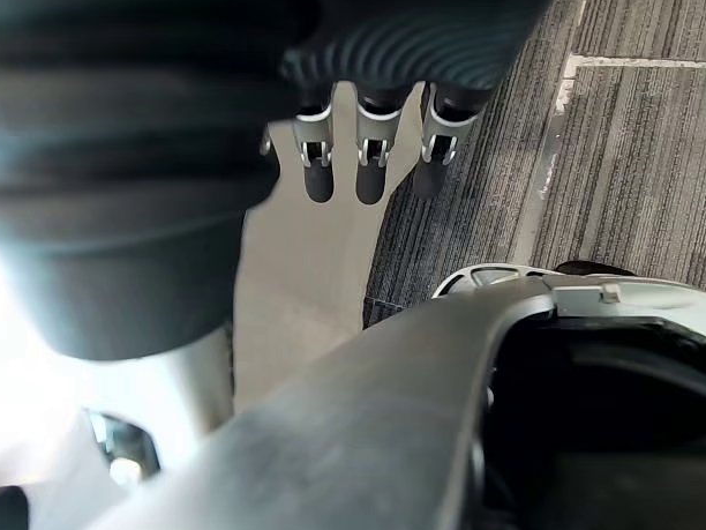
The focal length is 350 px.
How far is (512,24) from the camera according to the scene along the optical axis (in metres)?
0.063

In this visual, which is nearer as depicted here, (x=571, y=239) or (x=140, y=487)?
(x=140, y=487)

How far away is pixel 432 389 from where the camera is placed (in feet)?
0.247

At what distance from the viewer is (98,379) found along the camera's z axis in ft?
0.217

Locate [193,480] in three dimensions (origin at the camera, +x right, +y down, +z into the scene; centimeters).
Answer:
(-2.9, 3.9, 6.1)

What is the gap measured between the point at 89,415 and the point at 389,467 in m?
0.064

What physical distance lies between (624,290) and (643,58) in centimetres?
58.5

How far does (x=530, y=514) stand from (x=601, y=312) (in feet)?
0.277

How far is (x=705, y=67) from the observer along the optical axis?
48.6cm

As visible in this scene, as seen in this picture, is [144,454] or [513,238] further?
[513,238]

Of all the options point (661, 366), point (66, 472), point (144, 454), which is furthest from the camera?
point (66, 472)

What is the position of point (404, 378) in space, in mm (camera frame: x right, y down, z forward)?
(12, 26, 80)

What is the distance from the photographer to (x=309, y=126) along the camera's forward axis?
135mm

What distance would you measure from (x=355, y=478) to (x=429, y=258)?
546mm

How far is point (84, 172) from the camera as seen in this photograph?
0.157 ft

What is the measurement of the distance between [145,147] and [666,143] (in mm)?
666

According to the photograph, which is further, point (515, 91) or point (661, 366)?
point (515, 91)

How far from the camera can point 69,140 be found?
4.5cm

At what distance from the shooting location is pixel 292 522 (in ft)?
0.191

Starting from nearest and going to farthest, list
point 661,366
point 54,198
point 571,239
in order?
point 54,198, point 661,366, point 571,239

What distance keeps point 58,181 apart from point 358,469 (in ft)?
0.215

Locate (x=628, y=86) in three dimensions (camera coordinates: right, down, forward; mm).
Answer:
(401, -260, 517)

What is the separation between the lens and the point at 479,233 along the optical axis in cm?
56.7
